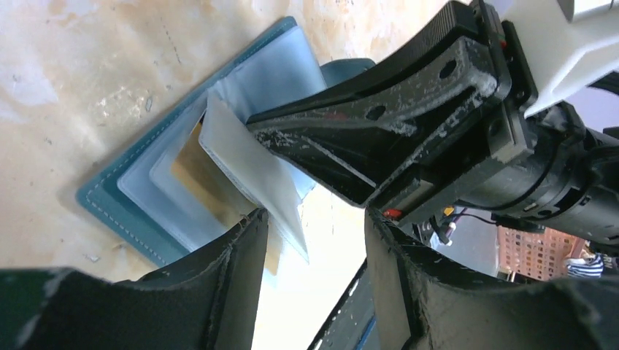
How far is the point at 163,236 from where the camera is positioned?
0.506 feet

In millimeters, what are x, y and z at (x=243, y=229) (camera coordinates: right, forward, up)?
(-25, 112, -19)

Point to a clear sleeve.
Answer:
(251, 183)

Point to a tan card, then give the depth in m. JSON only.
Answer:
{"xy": [191, 160], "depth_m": 0.159}

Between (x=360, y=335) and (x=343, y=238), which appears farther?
(x=360, y=335)

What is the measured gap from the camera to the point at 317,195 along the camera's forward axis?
24.6 centimetres

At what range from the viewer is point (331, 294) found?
0.275m

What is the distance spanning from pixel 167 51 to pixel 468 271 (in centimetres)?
15.3

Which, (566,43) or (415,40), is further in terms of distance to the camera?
(415,40)

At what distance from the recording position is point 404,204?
157mm

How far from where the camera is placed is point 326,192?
0.834ft

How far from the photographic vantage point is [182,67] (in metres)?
0.155

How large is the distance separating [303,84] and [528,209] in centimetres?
14.6

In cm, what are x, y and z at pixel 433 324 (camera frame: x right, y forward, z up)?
(2.4, 6.2, -3.0)

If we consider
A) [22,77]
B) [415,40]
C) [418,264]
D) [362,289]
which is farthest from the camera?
[362,289]

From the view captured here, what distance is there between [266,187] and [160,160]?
2.10 inches

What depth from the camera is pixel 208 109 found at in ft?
0.509

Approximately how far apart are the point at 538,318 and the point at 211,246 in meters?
0.083

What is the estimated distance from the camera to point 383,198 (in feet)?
0.534
